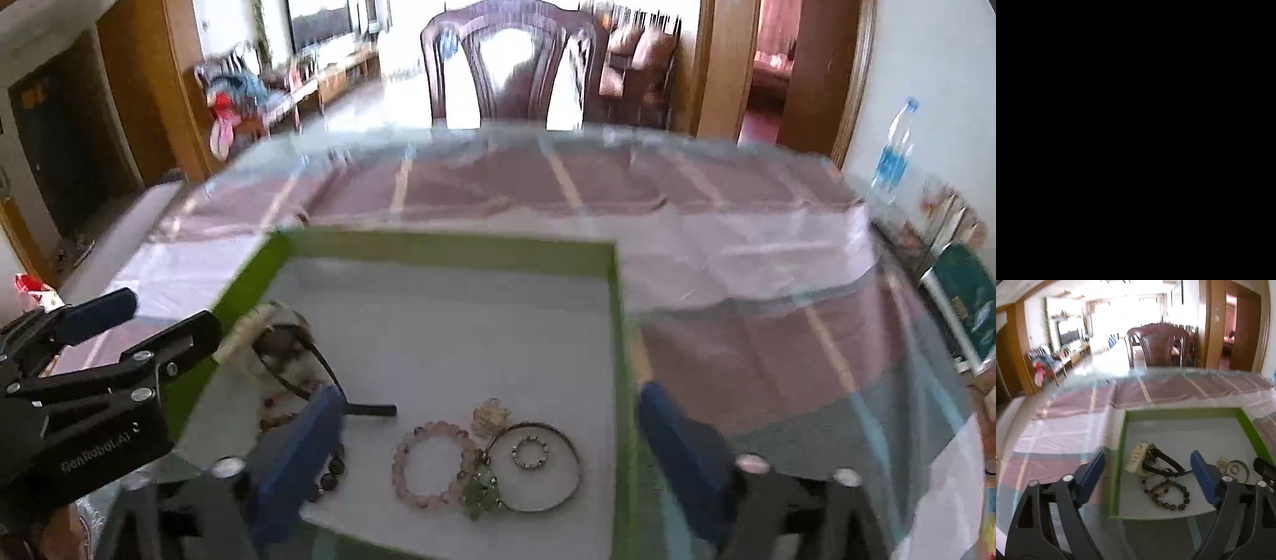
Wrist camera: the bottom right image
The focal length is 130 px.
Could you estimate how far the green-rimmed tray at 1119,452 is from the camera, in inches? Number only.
8.1

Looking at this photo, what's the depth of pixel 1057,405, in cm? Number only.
43.9

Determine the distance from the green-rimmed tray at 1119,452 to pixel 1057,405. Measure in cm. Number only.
37.4

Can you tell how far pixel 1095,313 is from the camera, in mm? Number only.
3822

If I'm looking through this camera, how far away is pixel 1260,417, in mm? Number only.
298

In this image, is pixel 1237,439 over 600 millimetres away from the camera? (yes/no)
no

